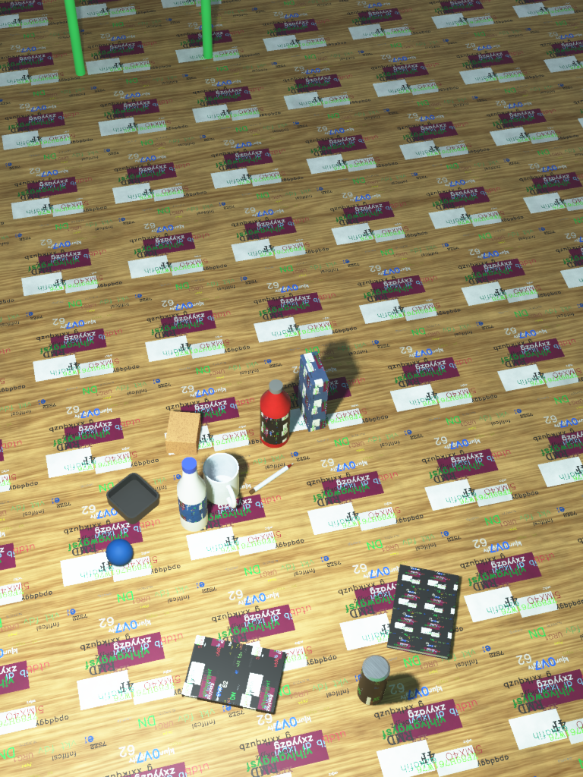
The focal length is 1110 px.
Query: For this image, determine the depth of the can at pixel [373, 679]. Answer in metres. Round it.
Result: 2.1 m
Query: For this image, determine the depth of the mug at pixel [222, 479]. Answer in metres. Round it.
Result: 2.5 m
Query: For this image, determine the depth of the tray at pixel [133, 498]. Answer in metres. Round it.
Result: 2.4 m
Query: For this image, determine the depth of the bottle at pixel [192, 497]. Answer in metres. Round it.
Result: 2.3 m
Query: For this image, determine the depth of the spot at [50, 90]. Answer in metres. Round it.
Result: 3.2 m
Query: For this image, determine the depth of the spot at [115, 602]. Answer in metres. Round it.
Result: 2.3 m
